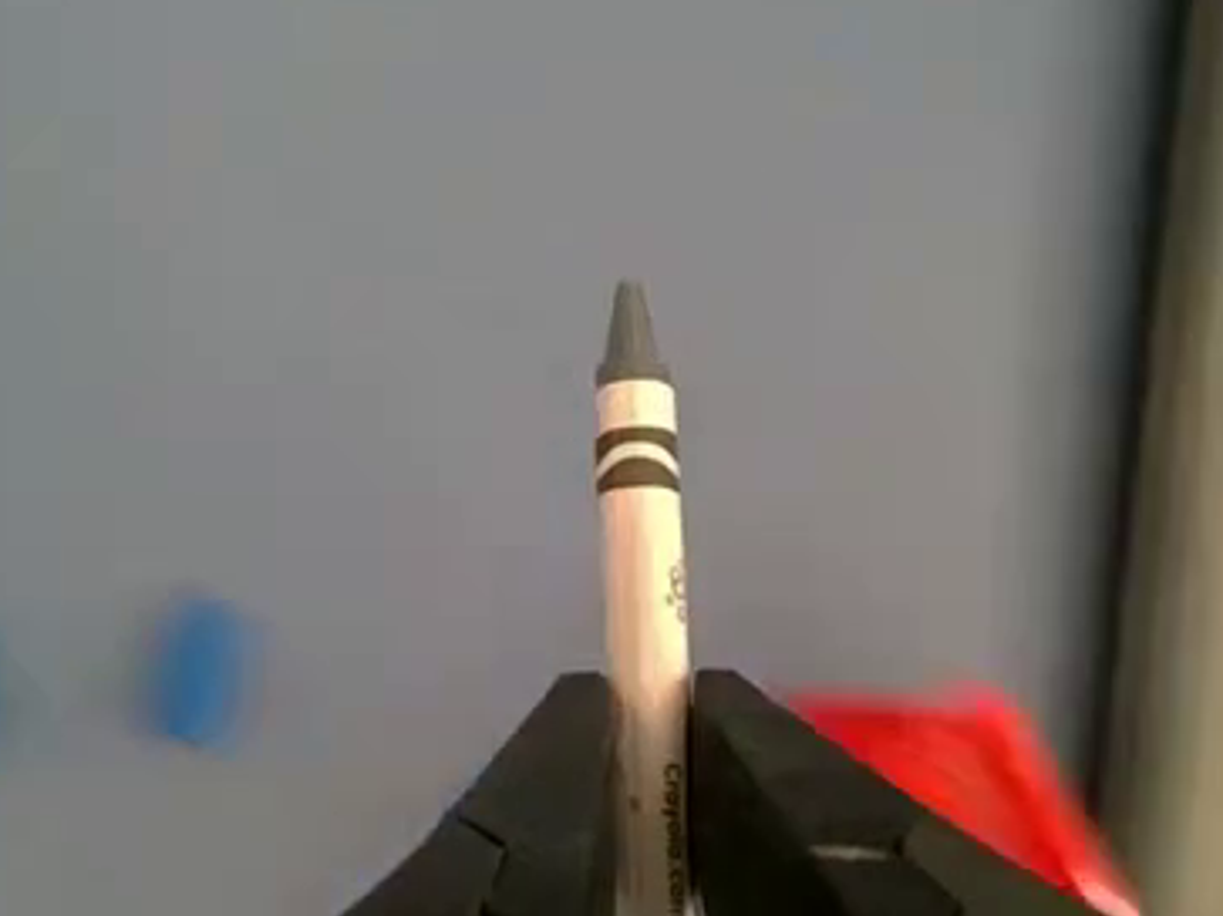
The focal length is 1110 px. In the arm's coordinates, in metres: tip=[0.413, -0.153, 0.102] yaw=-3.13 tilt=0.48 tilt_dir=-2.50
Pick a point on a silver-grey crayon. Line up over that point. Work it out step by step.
Silver-grey crayon: pixel (641, 594)
Going straight down, the gripper lands at: (381, 606)
Error right in the image ≈ -0.005 m (measured in the arm's xy plane; from this camera angle, the point appears right of the landing spot)
Error up in the image ≈ 0.016 m
Image right, in the arm's axes = (cos(yaw), sin(yaw)) = (cos(-3.13), sin(-3.13)) = (-1.000, -0.012)
Image up, in the arm's axes = (-sin(yaw), cos(yaw)) = (0.012, -1.000)
Move = error right × image right + error up × image up = -0.005 × (-1.000, -0.012) + 0.016 × (0.012, -1.000) = (0.005, -0.016) m
Target = tip + move = (0.413, -0.153) + (0.005, -0.016) = (0.418, -0.169) m
Length of the move = √(0.005² + (-0.016)²) = 0.017 m
Lined up to begin with (within 0.02 m)? 0.017 < 0.02, so yes
